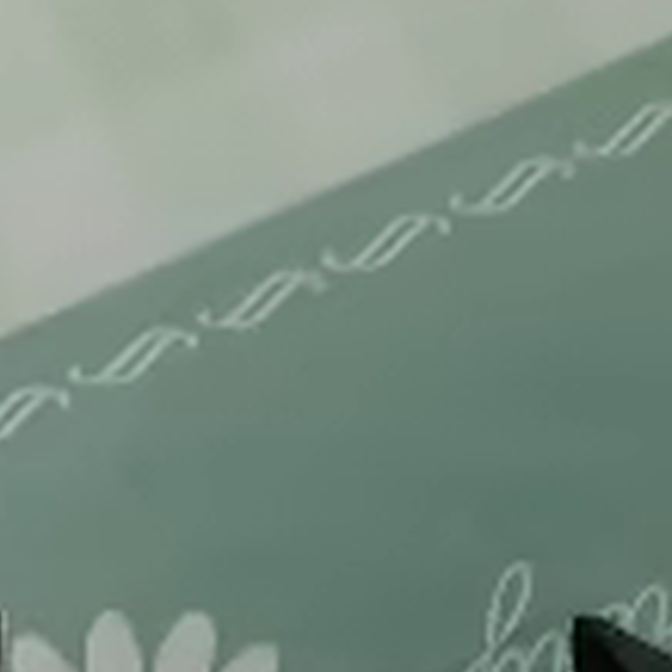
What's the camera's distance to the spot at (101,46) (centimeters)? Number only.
36

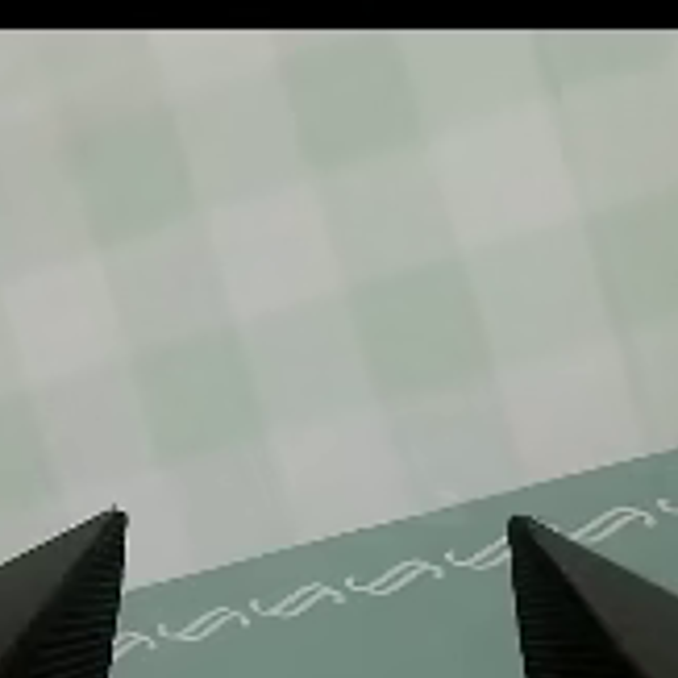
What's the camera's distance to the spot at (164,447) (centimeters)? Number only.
34

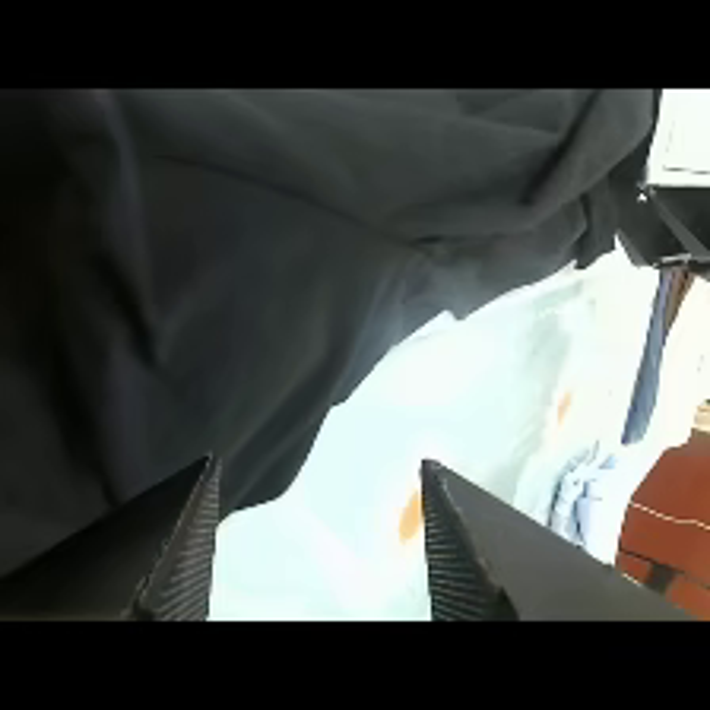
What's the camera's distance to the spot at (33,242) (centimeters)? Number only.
22

